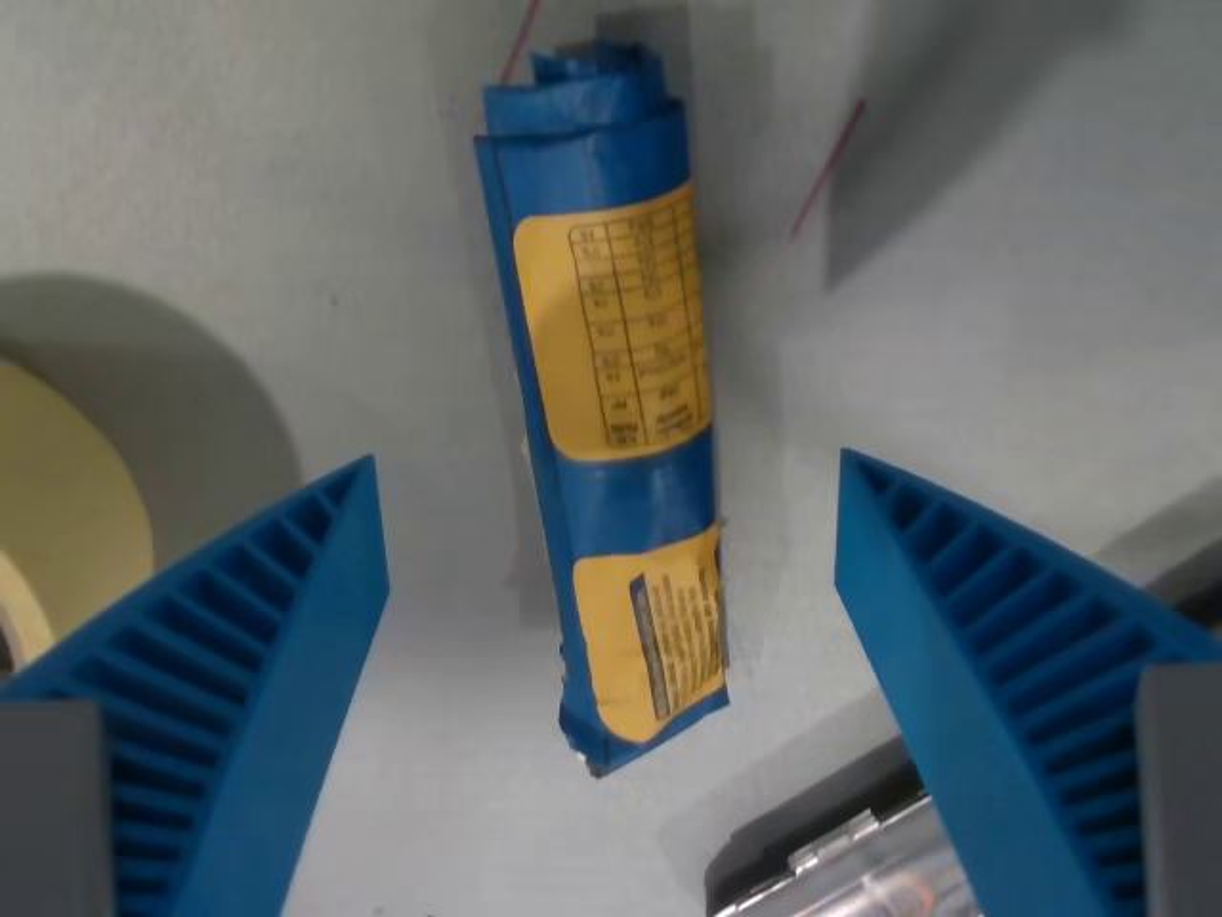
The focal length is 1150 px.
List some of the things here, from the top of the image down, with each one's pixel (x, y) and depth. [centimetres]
1. masking tape roll: [75, 532]; 23.3 cm
2. clear plastic case: [905, 864]; 28.8 cm

